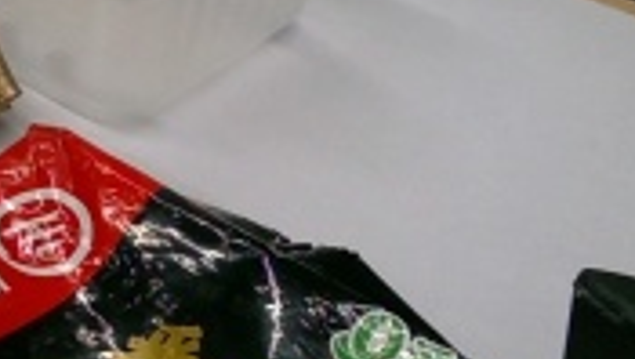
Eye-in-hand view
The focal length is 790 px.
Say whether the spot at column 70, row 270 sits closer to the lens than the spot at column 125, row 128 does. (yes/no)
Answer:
yes
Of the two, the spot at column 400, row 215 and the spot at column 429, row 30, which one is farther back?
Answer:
My answer is the spot at column 429, row 30.
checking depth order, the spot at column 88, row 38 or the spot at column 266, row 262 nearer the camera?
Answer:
That would be the spot at column 266, row 262.
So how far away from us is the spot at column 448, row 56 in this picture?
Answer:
Close to 36.4 cm.
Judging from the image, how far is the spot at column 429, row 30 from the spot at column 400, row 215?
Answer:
Estimated: 13.5 cm.
